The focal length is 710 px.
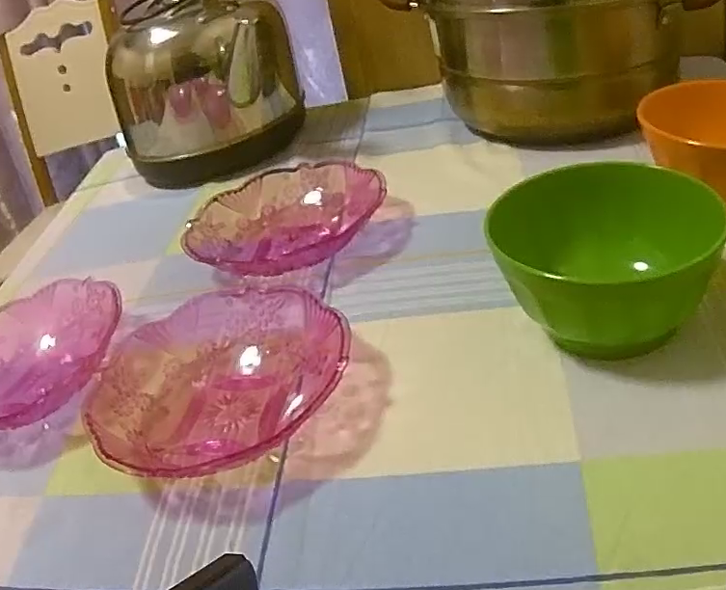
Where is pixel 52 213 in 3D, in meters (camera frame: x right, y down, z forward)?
(-0.858, -0.240, 1.852)

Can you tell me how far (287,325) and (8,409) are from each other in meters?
0.25

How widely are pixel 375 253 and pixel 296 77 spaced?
342 millimetres

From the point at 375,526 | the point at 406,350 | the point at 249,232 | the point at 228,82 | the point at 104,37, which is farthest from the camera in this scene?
the point at 104,37

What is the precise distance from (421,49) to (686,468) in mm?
693

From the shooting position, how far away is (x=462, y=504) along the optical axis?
360mm

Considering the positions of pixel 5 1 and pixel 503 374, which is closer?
pixel 503 374

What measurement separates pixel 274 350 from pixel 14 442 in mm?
217

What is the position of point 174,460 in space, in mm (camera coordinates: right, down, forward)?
(-119, 99, 432)

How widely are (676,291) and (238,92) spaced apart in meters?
0.54

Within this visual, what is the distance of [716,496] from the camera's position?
1.044 ft

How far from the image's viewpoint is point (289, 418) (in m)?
0.45

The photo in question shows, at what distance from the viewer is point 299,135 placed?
86.4 cm

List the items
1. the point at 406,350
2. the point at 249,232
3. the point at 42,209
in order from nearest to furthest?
the point at 406,350 < the point at 249,232 < the point at 42,209

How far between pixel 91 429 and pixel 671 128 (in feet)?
1.66

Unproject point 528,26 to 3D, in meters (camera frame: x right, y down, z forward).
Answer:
(0.141, -0.248, 0.615)

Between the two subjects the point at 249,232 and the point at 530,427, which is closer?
the point at 530,427

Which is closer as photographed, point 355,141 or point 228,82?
point 228,82

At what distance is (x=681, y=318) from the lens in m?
0.39

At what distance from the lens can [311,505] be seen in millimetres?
386

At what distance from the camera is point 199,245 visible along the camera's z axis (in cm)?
61.6

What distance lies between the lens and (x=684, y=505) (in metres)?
0.32

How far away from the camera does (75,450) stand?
0.48 metres
